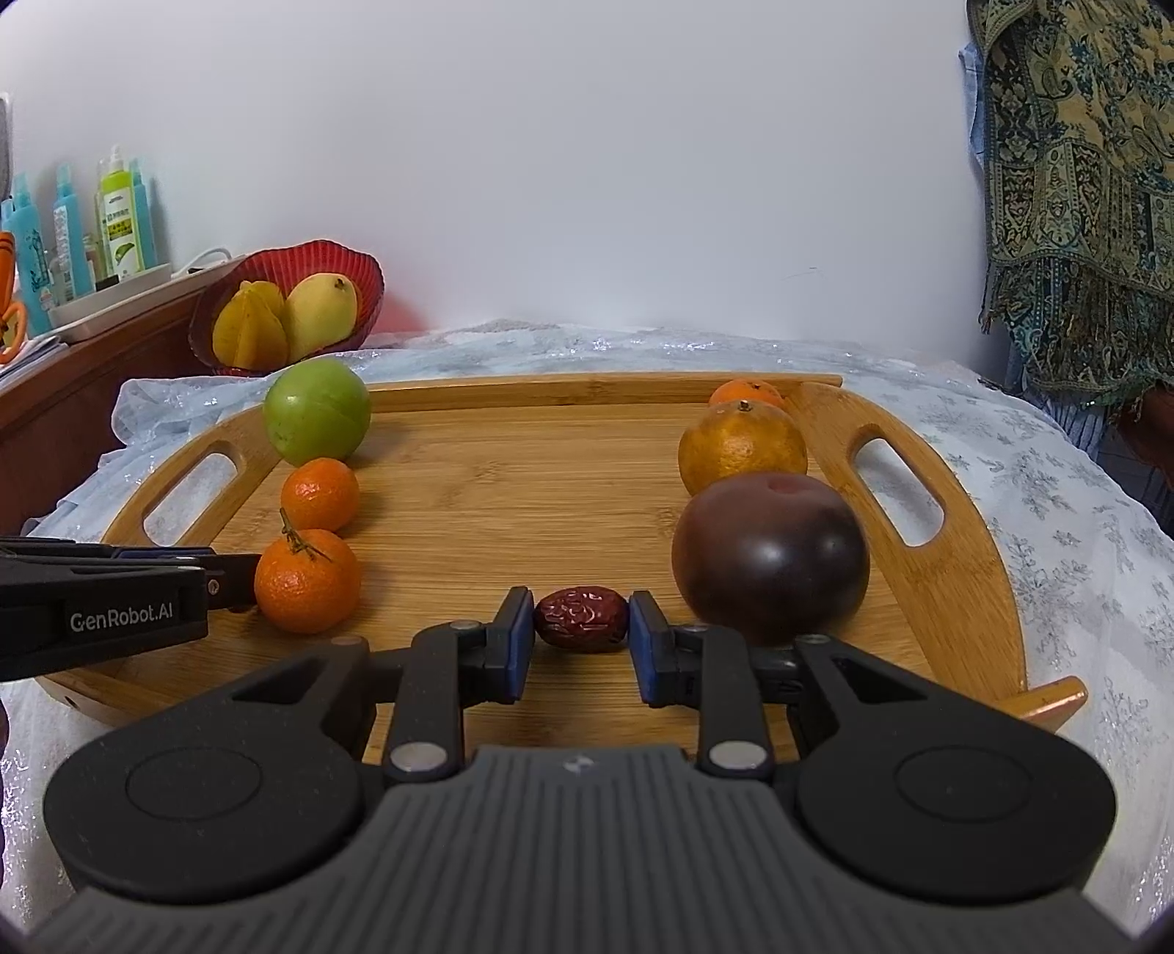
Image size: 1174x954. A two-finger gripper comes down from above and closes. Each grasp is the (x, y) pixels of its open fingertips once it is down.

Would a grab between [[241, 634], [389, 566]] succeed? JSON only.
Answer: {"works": false, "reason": "blocked"}

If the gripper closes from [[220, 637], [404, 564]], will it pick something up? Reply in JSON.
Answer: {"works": false, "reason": "blocked"}

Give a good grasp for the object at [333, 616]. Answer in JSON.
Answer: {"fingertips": [[282, 669], [356, 545]]}

